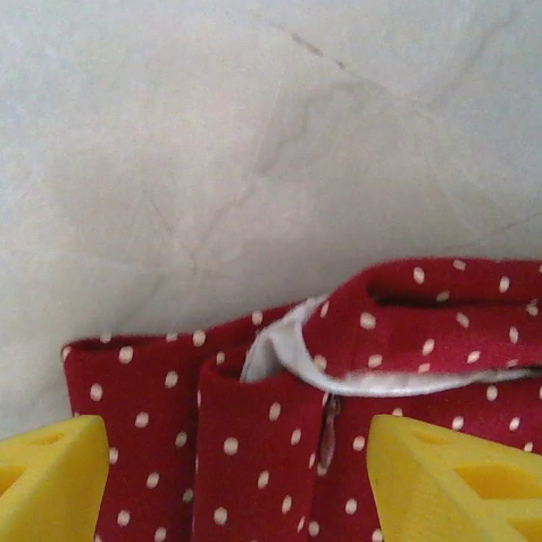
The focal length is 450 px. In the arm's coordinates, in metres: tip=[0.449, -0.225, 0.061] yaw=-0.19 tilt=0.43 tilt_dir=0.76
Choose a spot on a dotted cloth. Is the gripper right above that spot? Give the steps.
Dotted cloth: pixel (214, 453)
Going straight down, the gripper lands at: (232, 430)
Gap right in the image ≈ -0.004 m
Gap up in the image ≈ -0.007 m
Image right, in the arm's axes = (cos(yaw), sin(yaw)) = (cos(-0.19), sin(-0.19)) = (0.982, -0.189)
Image up, in the arm's axes = (-sin(yaw), cos(yaw)) = (0.189, 0.982)
Move = gap right × image right + gap up × image up = -0.004 × (0.982, -0.189) + (-0.007) × (0.189, 0.982) = (-0.005, -0.006) m
Target = tip + move = (0.449, -0.225) + (-0.005, -0.006) = (0.444, -0.231) m
Distance to move = √((-0.005)² + (-0.006)²) = 0.008 m
Lined up (within 0.02 m)? 0.008 < 0.02, so yes
